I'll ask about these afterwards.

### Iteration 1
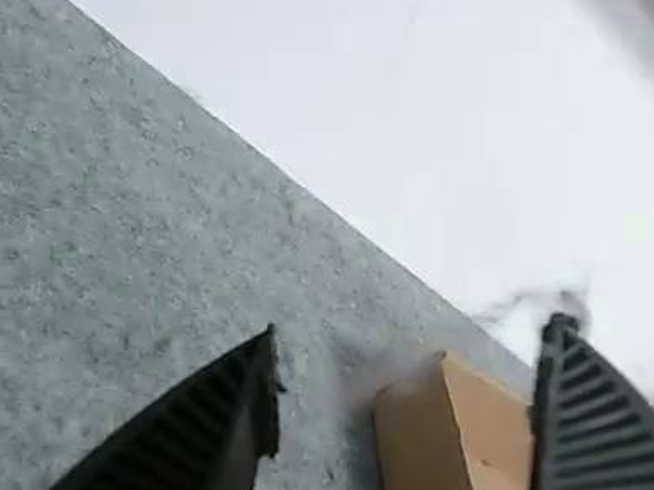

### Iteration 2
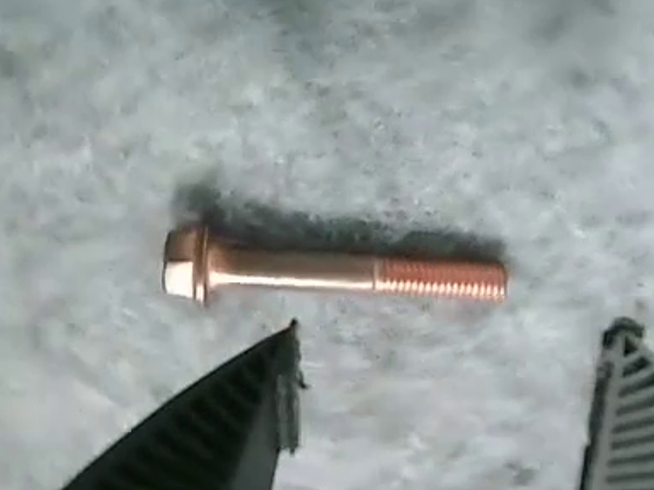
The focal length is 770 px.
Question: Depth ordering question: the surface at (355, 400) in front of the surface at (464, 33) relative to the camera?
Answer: Nope

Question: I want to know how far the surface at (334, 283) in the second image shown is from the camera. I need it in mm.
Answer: Looks like 171 millimetres.

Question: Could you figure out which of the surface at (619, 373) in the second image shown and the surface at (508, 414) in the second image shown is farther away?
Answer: My answer is the surface at (508, 414) in the second image shown.

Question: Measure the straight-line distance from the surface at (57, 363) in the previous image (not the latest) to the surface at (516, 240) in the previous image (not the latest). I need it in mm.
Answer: ~346 millimetres

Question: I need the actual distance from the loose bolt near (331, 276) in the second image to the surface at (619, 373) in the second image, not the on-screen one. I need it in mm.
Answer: About 74 millimetres apart.

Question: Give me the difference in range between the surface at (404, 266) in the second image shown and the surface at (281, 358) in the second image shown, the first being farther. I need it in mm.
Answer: 45 millimetres behind.

